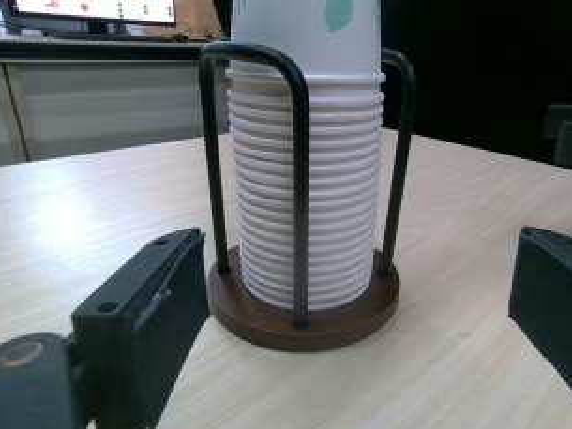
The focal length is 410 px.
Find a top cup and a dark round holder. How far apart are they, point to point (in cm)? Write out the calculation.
Top cup: at (323, 32), depth: about 15.3 cm
Dark round holder: at (284, 330), depth: about 18.8 cm
Offset in the image plane: about 12.3 cm
Depth offset = 18.8 - 15.3 = 3.5 cm
Straight-line distance = sqrt(offset in the image plane^2 + depth offset^2) = sqrt(12.3^2 + 3.5^2) = 12.8 cm
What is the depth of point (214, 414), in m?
0.16
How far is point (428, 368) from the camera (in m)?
0.19
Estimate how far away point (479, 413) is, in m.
0.17
